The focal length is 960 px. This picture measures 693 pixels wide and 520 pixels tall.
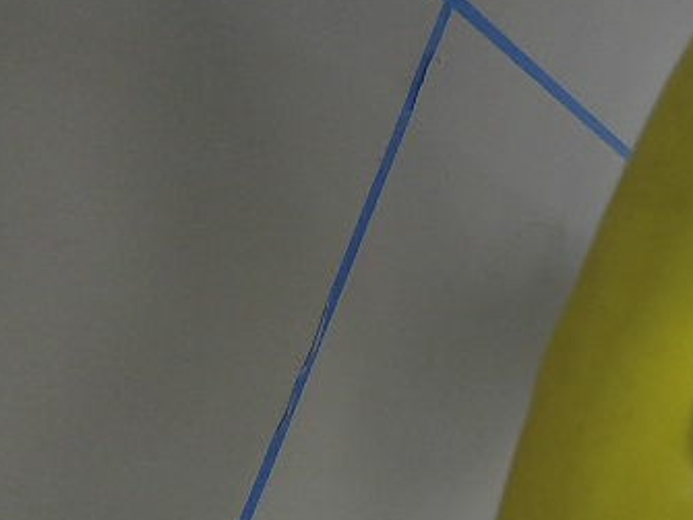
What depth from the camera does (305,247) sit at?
0.568 meters

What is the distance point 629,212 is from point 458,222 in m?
0.525

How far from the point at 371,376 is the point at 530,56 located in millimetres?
253

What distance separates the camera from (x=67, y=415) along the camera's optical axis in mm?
481

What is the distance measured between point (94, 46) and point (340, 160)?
0.576 ft

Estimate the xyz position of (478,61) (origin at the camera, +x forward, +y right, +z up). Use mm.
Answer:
(637, 89, 133)

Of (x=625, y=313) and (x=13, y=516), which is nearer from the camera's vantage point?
(x=625, y=313)

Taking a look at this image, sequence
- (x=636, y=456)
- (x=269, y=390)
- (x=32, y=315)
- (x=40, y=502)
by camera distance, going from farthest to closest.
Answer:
(x=269, y=390) → (x=40, y=502) → (x=32, y=315) → (x=636, y=456)

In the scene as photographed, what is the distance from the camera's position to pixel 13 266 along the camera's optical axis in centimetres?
43.7

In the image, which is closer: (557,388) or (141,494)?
(557,388)

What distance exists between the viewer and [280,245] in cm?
55.4

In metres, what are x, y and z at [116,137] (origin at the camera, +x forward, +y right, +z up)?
(0.457, -0.106, 0.057)

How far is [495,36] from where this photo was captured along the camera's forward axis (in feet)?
2.109

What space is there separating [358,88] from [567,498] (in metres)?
0.437

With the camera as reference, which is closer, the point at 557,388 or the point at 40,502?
the point at 557,388

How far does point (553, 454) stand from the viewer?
0.498 feet

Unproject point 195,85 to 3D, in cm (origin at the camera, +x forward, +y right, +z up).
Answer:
(48.0, -7.4, 8.6)

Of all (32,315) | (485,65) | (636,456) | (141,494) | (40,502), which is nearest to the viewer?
(636,456)

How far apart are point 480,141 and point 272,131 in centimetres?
19.4

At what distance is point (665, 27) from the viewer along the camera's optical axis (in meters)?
0.813

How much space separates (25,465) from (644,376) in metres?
0.390

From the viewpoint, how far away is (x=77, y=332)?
0.471 m

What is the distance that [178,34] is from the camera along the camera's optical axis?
18.30 inches
